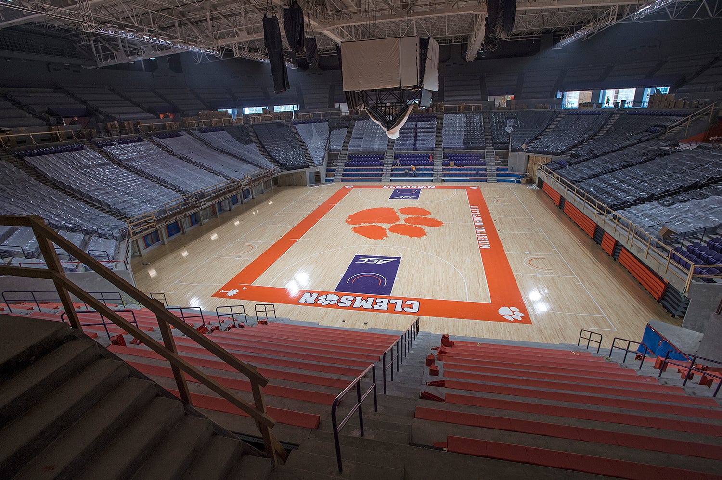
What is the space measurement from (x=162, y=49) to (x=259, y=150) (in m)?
8.45

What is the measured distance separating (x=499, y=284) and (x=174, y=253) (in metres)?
12.5

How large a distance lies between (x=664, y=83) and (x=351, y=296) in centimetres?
2969

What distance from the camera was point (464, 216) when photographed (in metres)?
17.8

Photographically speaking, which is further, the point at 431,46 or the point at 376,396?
the point at 431,46

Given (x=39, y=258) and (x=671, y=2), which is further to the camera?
(x=671, y=2)

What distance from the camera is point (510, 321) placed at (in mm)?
9367

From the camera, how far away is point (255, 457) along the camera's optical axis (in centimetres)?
230

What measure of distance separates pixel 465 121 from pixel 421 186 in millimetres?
8781

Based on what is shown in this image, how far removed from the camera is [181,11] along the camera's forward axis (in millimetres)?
17969

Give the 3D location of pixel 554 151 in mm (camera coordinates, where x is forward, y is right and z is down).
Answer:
(22891, 12373, -5686)

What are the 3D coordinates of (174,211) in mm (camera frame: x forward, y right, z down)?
(15531, -8102, -1244)

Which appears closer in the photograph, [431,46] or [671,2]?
[431,46]

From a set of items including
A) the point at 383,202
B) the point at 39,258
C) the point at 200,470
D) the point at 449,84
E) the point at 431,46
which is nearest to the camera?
the point at 200,470

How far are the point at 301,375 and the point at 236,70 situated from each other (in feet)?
126

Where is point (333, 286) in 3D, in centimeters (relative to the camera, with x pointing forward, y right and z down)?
(1146, -87, 149)

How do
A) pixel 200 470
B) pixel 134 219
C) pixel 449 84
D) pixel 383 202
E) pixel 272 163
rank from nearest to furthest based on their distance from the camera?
1. pixel 200 470
2. pixel 134 219
3. pixel 383 202
4. pixel 272 163
5. pixel 449 84

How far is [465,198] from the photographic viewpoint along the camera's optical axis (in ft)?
68.4

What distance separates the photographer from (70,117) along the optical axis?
2414 centimetres

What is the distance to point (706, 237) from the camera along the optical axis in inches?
386

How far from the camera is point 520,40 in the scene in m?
30.5

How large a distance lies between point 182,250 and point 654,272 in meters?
16.4

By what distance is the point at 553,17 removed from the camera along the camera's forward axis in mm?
23125
